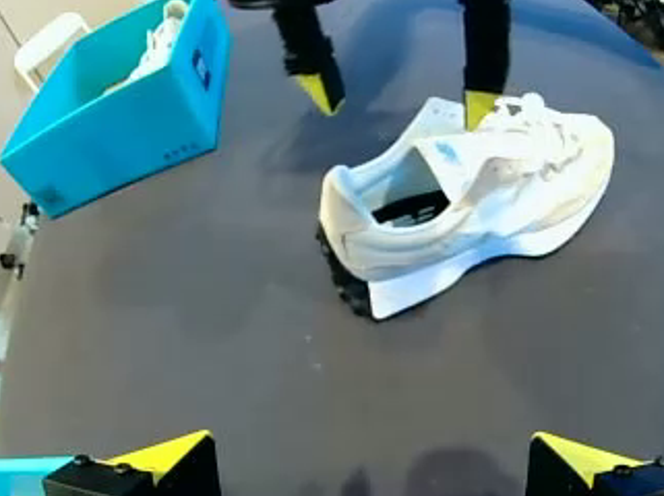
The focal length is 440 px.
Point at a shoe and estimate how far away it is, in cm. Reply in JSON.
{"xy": [458, 222], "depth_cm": 29.5}
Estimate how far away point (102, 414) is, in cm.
35.3
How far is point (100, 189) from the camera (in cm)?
52.1
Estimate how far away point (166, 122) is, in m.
0.47
